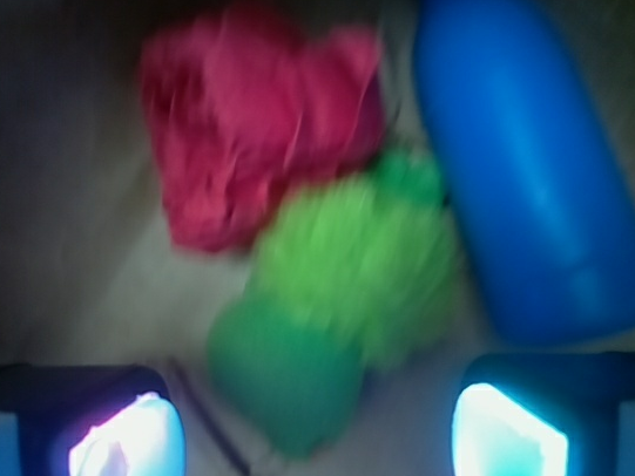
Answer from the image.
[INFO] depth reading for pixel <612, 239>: 0.071 m
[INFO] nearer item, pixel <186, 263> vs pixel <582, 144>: Pixel <582, 144>
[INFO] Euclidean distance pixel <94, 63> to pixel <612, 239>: 0.118 m
